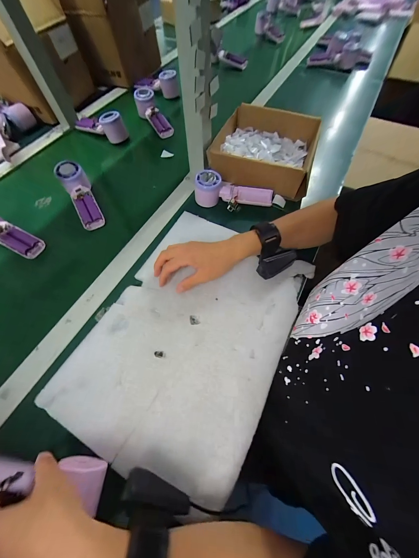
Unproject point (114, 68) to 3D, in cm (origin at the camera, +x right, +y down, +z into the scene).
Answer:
(-29.3, -64.8, 67.0)

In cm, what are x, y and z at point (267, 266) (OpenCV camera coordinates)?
(9.7, -2.0, 36.2)

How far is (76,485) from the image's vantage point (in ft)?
0.717

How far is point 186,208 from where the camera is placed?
458mm

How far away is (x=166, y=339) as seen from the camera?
0.343 m

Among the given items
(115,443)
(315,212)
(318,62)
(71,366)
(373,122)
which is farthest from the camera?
(318,62)

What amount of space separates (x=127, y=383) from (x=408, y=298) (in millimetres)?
334

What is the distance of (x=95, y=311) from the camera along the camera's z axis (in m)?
0.377

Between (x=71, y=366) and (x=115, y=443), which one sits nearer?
(x=115, y=443)

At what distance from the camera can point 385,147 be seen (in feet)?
2.354

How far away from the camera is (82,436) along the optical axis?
282 millimetres

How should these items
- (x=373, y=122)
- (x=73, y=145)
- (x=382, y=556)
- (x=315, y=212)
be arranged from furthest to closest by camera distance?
(x=373, y=122) → (x=73, y=145) → (x=315, y=212) → (x=382, y=556)

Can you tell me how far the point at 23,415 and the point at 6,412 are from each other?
0.027m

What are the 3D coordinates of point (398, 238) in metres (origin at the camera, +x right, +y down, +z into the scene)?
(0.190, -0.041, 0.219)

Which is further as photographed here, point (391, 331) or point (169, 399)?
point (169, 399)

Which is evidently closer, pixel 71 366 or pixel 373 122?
pixel 71 366

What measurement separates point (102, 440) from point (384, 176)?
110.6 centimetres

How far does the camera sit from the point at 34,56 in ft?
1.611

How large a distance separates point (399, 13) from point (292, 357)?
175.5cm

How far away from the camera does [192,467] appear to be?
27.5 cm

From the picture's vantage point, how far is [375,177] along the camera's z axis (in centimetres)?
80.7

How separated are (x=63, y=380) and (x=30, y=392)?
47 mm

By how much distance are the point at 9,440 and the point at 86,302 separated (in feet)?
0.659
